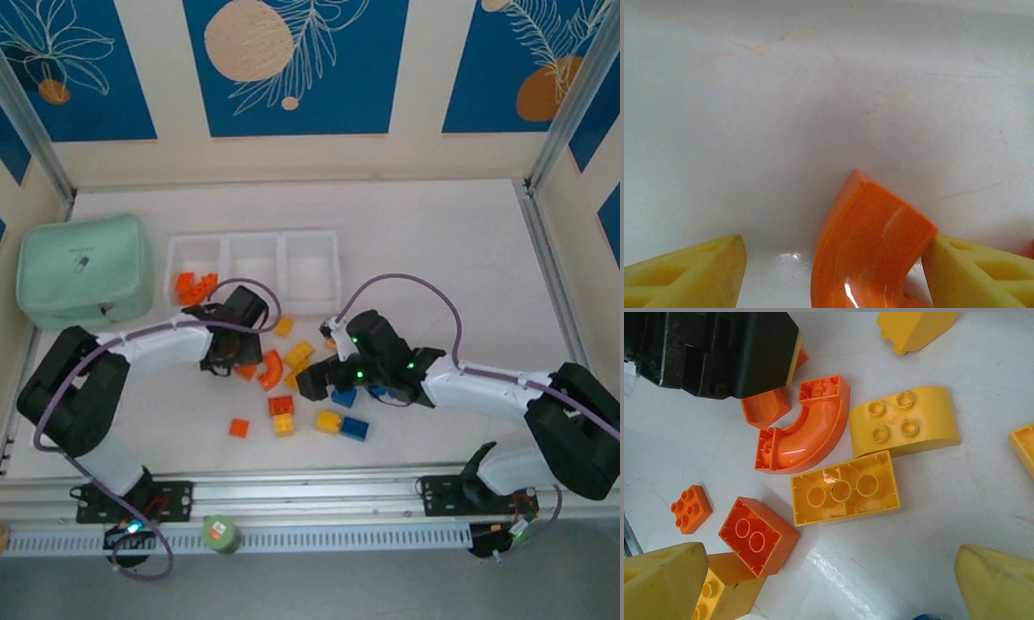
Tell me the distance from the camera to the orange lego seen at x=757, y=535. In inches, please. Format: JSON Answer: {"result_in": 6.6}
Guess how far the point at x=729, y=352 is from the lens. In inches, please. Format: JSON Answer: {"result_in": 5.4}
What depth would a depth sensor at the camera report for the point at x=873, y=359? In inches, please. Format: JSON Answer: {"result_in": 7.0}
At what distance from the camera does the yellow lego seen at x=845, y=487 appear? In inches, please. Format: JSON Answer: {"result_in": 5.8}
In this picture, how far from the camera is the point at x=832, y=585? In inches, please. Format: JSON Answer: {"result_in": 6.1}
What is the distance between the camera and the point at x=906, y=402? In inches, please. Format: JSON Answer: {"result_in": 5.5}
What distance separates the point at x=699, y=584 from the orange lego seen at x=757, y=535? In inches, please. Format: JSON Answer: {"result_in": 3.0}
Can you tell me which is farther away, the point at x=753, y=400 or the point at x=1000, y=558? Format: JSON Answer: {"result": "point at x=753, y=400"}
